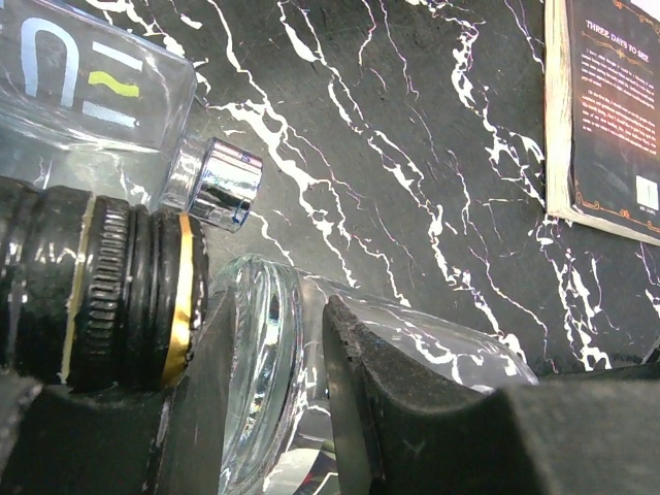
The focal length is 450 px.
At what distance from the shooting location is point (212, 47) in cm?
23.8

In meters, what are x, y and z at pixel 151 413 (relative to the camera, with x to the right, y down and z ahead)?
(-0.024, 0.023, 0.058)

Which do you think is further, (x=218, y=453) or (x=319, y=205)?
(x=319, y=205)

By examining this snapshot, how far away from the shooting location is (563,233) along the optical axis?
354 mm

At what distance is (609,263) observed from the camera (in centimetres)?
37.6

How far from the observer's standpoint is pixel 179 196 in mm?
160

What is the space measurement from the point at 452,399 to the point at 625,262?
1.265 ft

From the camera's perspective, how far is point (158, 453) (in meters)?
0.061

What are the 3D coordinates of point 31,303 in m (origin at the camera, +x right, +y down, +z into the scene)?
(-0.065, 0.012, 0.090)

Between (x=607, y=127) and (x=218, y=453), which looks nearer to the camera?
(x=218, y=453)

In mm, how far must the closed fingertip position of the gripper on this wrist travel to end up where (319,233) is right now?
109

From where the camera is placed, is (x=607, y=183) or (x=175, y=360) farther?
(x=607, y=183)

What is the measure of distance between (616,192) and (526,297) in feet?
0.399

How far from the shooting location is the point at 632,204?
0.378m

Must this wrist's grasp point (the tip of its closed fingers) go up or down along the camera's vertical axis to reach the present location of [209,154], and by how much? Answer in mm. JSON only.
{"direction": "up", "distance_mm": 53}

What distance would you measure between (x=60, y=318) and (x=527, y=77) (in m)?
0.369

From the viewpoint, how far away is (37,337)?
0.091m

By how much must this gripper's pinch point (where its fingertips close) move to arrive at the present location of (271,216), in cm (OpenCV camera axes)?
(-1.4, -3.6, 9.3)

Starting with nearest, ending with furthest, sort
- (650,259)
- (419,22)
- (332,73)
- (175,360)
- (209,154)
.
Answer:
(175,360)
(209,154)
(332,73)
(419,22)
(650,259)

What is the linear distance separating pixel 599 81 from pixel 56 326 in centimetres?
42.1

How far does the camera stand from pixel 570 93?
1.150 feet

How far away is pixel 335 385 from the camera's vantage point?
0.113m

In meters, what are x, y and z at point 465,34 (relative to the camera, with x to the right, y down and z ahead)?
(0.097, -0.153, 0.333)

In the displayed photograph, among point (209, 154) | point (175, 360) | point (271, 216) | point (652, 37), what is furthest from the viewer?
point (652, 37)

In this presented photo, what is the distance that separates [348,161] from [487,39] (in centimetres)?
16.4

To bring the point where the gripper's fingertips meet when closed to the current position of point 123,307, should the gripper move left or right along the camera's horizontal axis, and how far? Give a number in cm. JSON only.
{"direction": "left", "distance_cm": 2.9}

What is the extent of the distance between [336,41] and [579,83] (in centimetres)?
20.5
